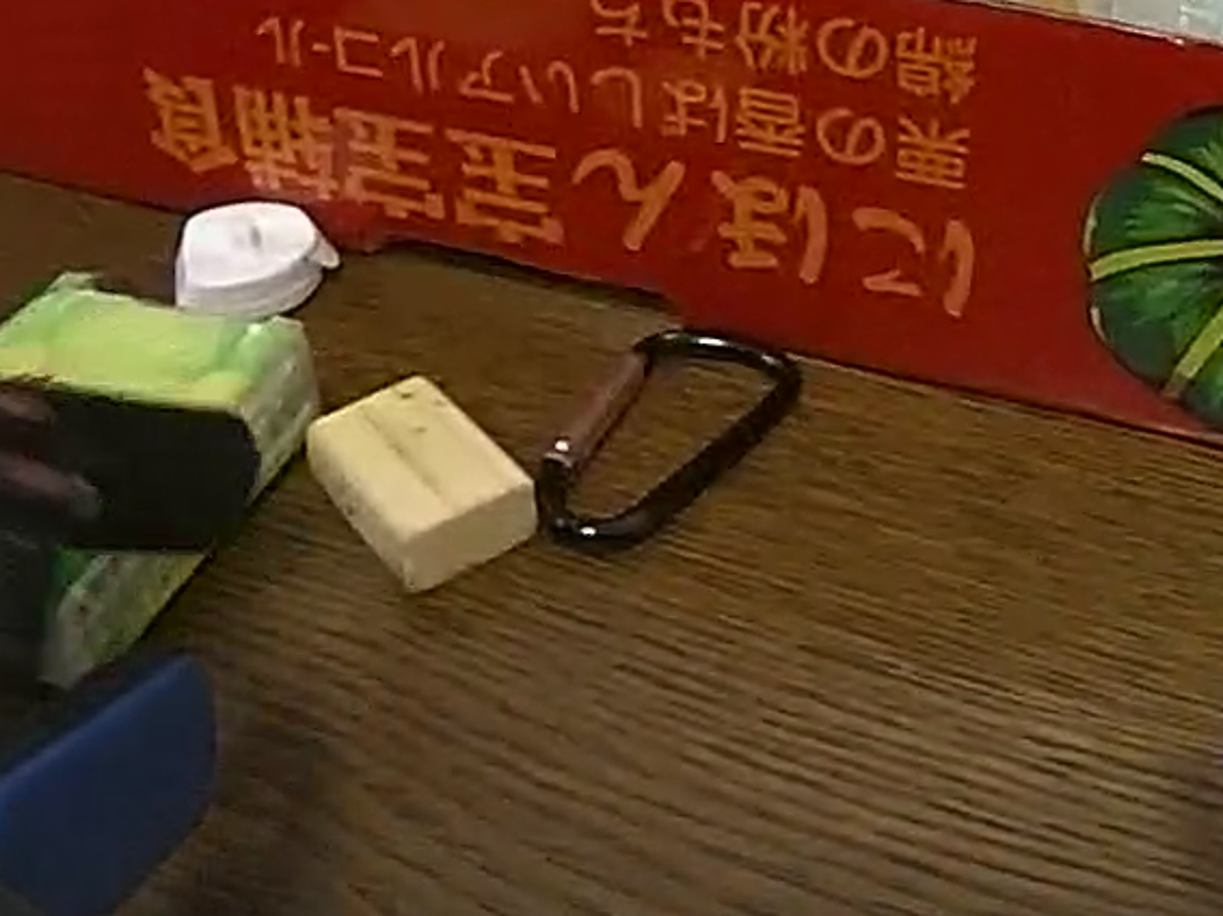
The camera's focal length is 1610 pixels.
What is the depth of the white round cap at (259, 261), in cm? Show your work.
Real size ≈ 3.0 cm
Edges: (173, 261), (338, 261)
Size in the image = 338 - 173 = 165 px
Distance = focal length · real size / size in the image = 1610 · 3.0 / 165 = 29.3 cm
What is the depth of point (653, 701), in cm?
20.8
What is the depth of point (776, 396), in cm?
25.6
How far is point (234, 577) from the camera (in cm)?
22.3
